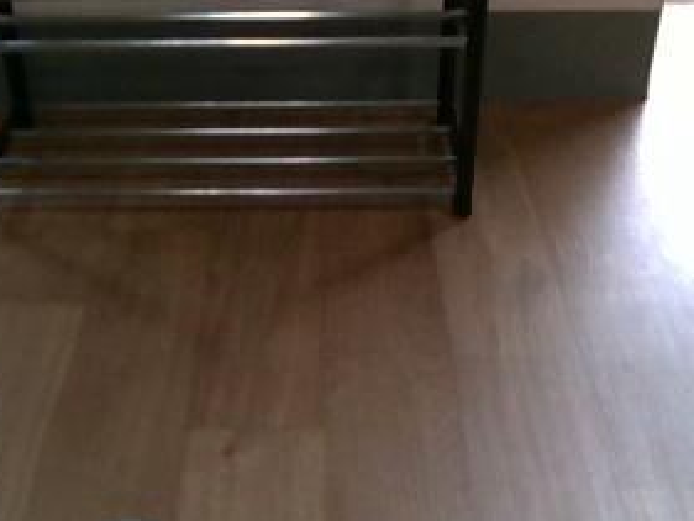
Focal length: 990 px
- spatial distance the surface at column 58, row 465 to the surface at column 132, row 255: 0.263 m
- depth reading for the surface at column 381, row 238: 0.979 m
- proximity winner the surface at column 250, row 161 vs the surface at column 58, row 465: The surface at column 58, row 465
